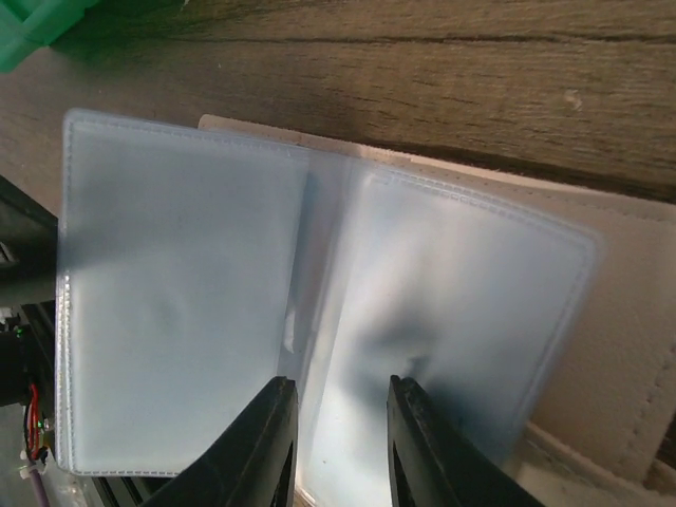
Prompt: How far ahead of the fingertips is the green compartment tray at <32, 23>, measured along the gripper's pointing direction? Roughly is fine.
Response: To be level with the green compartment tray at <32, 23>, the gripper must still advance 7in.

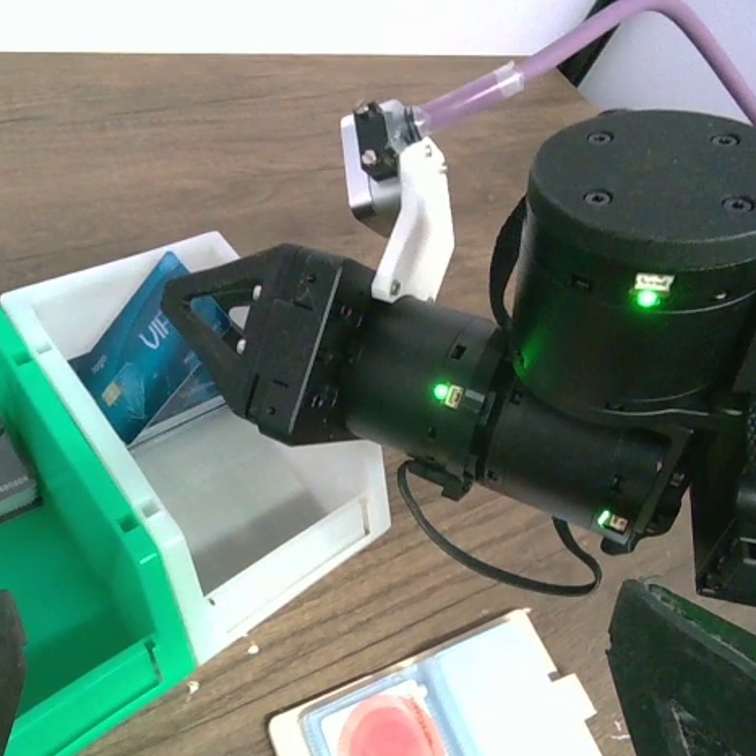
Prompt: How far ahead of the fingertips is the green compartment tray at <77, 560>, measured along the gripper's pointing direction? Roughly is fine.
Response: To be level with the green compartment tray at <77, 560>, the gripper must still advance 7in.

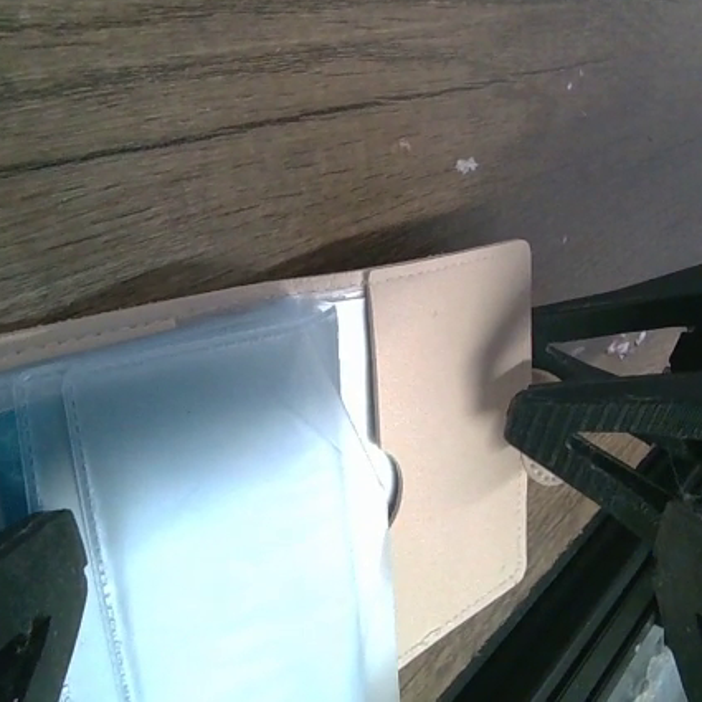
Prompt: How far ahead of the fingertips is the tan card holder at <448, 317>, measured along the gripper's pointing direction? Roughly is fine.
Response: To be level with the tan card holder at <448, 317>, the gripper must still advance 3in.

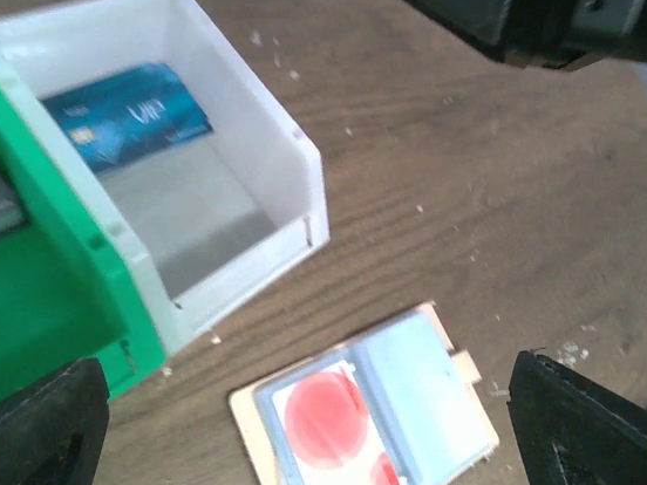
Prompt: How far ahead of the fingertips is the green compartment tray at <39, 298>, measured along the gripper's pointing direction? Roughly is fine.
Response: To be level with the green compartment tray at <39, 298>, the gripper must still advance 5in.

